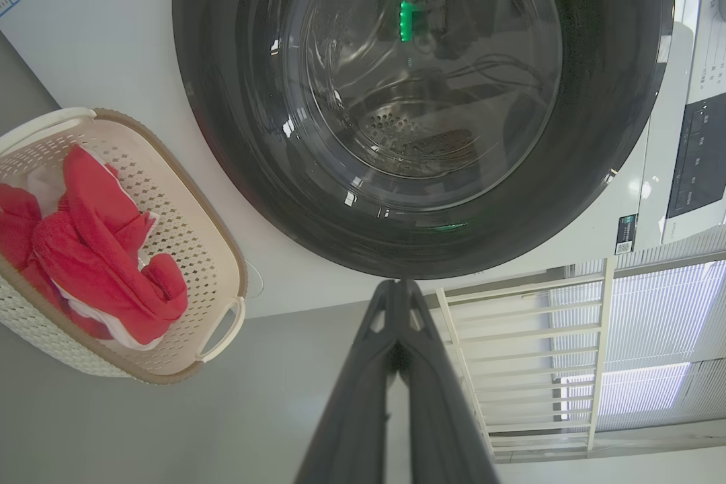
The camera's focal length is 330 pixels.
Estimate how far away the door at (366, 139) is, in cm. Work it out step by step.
True size ≈ 47.5 cm
Endpoints: (206, 139), (636, 139)
Size in the image = 636 − 206 = 430 px
Depth = focal length × true size ÷ size in the image = 330 × 47.5 ÷ 430 = 36.5 cm
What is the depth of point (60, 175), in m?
0.35
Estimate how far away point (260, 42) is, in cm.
33.1
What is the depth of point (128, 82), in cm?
37.8
